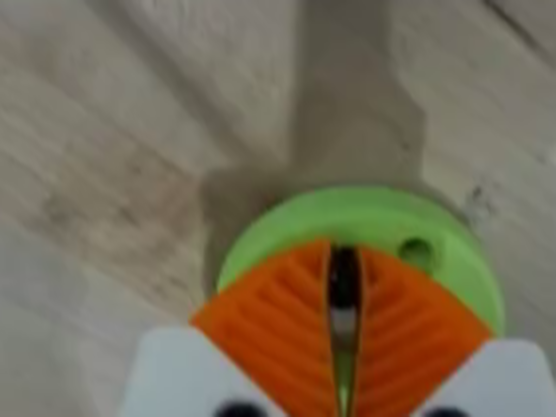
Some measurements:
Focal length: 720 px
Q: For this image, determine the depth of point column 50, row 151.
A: 8.5 in.
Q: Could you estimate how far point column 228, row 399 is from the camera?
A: 4.5 in.
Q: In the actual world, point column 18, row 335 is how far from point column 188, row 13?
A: 4.9 in.
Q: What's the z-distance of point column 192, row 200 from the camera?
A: 8.7 in.
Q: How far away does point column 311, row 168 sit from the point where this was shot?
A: 8.4 in.
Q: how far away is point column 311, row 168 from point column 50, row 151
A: 3.0 in.
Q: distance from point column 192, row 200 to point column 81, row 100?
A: 1.7 in.
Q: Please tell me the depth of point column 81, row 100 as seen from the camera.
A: 8.2 in.
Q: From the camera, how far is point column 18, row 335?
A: 9.7 in.
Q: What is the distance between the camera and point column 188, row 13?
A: 7.7 in.
